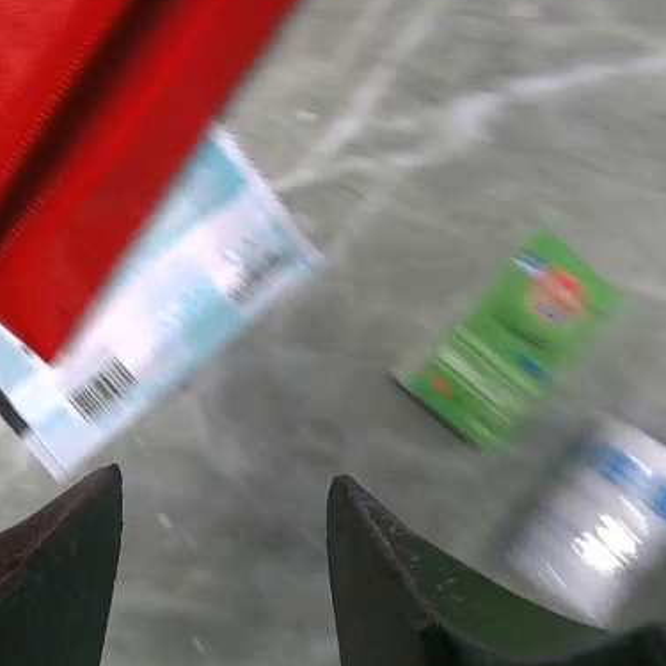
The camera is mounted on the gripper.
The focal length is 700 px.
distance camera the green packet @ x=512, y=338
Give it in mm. 195 millimeters
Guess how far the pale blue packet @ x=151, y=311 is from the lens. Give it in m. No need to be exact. 0.20 meters
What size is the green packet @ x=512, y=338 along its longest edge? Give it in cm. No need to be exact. 6 centimeters
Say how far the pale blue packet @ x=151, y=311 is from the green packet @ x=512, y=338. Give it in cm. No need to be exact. 10 centimeters
